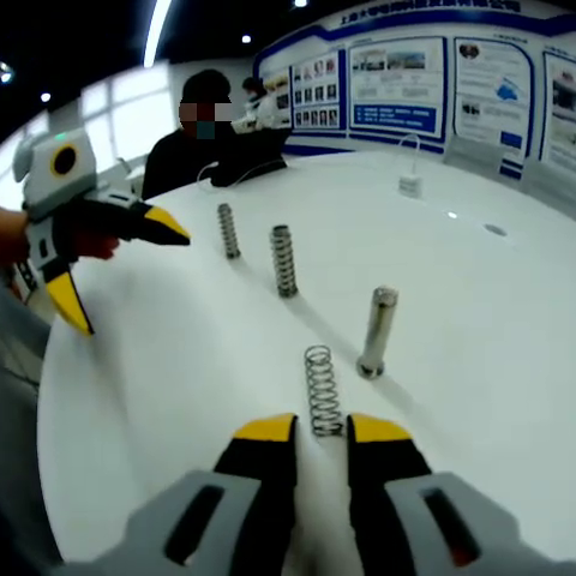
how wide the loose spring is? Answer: 1.7cm.
